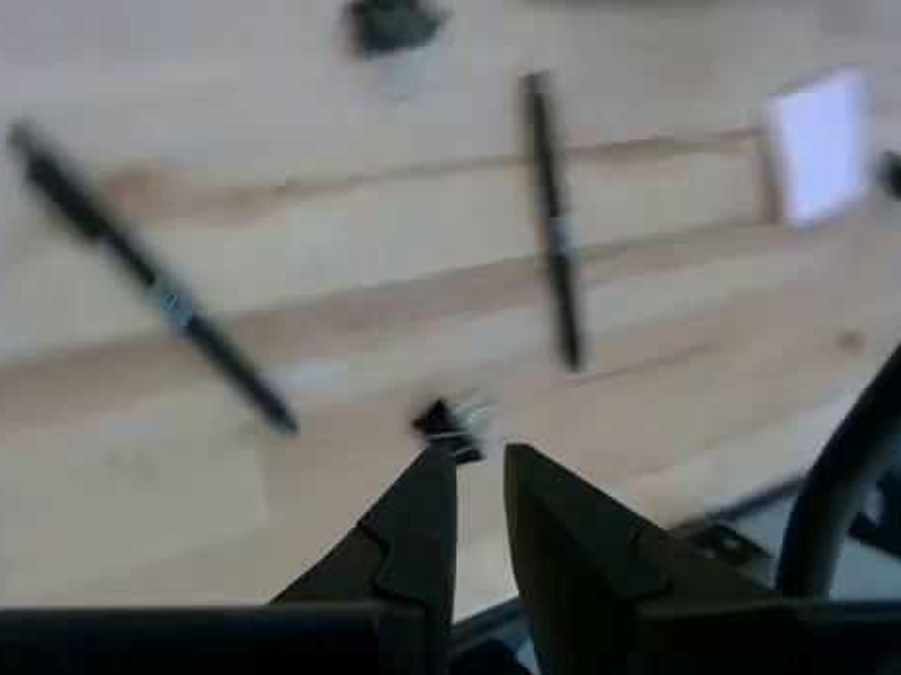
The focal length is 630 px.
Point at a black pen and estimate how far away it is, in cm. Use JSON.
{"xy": [53, 177], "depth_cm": 21.0}
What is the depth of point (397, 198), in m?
0.267
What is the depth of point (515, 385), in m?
0.314
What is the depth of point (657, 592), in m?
0.059
